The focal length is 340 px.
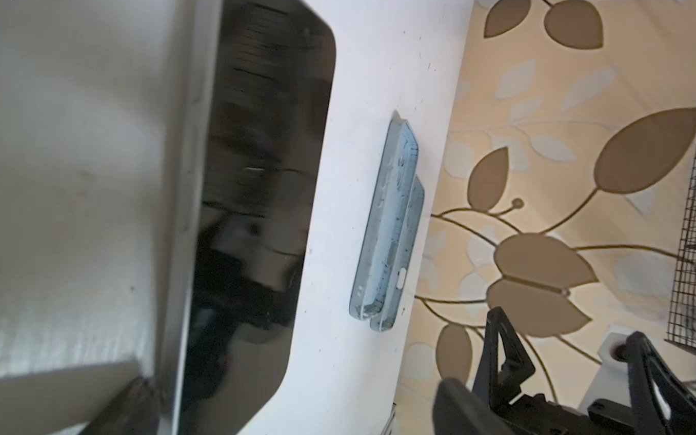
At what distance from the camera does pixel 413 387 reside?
641mm

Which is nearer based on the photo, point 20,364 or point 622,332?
point 20,364

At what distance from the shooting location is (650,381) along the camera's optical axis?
10.23 inches

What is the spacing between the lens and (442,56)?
16.90 inches

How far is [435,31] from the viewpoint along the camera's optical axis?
1.200ft

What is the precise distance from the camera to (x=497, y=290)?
617 mm

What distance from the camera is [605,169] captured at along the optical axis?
1.935ft

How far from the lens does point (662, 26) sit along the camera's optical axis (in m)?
0.584

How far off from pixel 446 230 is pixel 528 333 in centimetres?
19.1

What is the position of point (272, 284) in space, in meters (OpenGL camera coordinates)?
(-0.031, -0.025, -0.135)

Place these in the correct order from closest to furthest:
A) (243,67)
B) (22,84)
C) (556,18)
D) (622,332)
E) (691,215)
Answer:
(22,84) → (243,67) → (691,215) → (622,332) → (556,18)

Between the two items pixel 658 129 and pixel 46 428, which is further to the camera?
pixel 658 129

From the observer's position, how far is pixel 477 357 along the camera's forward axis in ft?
2.020

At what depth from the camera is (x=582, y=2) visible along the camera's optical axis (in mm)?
617

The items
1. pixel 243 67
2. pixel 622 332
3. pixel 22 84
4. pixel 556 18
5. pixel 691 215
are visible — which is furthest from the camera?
pixel 556 18

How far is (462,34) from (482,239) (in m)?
0.312

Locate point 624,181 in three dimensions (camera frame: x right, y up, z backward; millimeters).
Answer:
(405, 53, -582)

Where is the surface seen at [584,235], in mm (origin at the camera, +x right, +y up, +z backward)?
(355, -24, -590)

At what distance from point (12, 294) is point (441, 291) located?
2.078ft

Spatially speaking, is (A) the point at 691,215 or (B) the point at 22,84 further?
(A) the point at 691,215

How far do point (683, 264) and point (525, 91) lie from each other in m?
0.310

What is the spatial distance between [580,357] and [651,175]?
10.65 inches

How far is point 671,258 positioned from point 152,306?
2.244 ft
